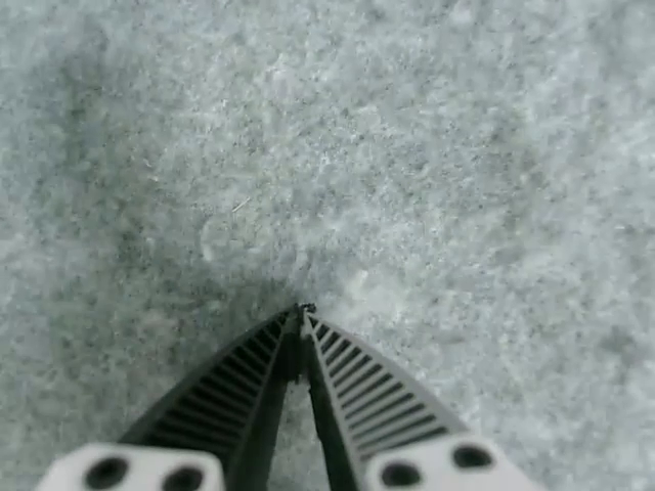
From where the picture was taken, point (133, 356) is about 14.0 centimetres away.
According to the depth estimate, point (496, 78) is 12.8 centimetres from the camera.
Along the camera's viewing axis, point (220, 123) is 13.9 centimetres out.
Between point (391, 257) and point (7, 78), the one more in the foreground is point (391, 257).
